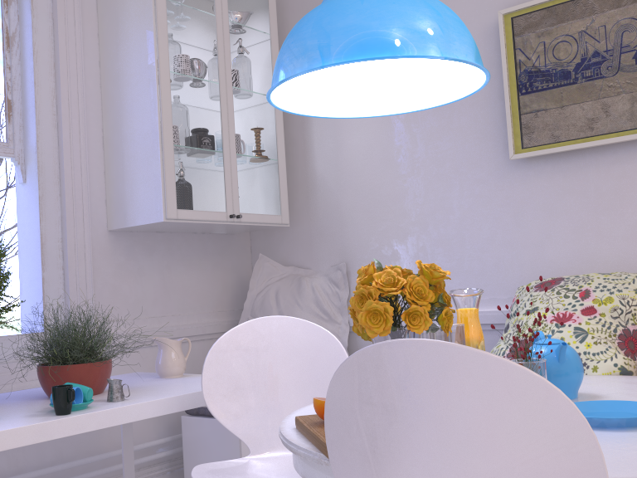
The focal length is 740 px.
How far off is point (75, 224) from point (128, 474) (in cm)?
107

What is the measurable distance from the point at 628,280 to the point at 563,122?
2.25 feet

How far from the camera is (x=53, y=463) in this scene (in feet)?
9.77

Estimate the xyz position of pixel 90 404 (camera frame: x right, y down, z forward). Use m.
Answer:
(-0.67, 0.49, 2.14)

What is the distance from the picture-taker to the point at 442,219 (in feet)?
10.9

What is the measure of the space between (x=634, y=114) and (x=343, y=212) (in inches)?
55.6

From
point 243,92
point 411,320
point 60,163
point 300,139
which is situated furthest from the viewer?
point 300,139

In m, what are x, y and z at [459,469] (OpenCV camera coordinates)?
(0.19, 0.30, 0.97)

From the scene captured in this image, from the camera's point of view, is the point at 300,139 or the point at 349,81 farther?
the point at 300,139

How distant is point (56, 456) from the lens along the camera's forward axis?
2993 millimetres

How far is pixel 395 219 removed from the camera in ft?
11.4

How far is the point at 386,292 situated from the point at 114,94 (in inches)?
84.5

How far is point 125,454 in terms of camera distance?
2870mm

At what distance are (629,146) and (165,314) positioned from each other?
216 cm

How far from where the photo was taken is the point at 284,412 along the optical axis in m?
2.18

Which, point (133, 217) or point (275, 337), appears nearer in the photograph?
point (275, 337)

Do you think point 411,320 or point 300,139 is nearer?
point 411,320

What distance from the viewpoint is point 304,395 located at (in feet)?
7.17

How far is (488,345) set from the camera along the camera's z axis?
10.4 feet

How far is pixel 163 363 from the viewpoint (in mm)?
2705

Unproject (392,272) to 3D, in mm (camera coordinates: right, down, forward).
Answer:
(160, 73, 1597)

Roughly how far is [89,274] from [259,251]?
3.49 feet

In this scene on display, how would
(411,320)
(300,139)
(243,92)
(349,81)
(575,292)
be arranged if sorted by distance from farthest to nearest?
(300,139)
(243,92)
(575,292)
(349,81)
(411,320)
